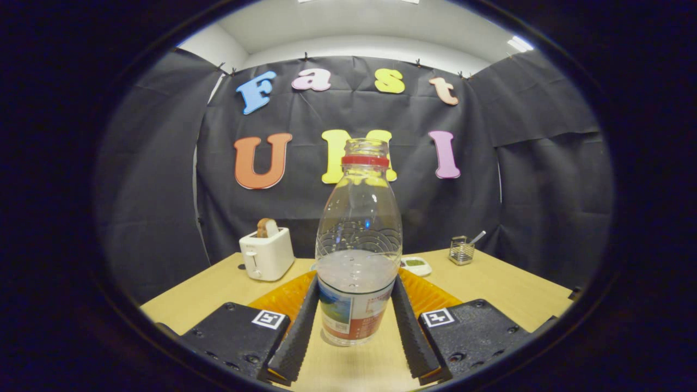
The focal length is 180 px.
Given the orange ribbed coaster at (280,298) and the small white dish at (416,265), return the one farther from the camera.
The small white dish is further away.
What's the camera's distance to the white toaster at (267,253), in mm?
Its depth is about 468 millimetres.
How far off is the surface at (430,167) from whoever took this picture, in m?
It's roughly 0.841 metres from the lens.
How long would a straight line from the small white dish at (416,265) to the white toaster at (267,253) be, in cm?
Approximately 49.6 centimetres.
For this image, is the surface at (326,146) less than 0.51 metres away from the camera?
No.
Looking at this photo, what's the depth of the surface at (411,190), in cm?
About 82.8 centimetres from the camera.
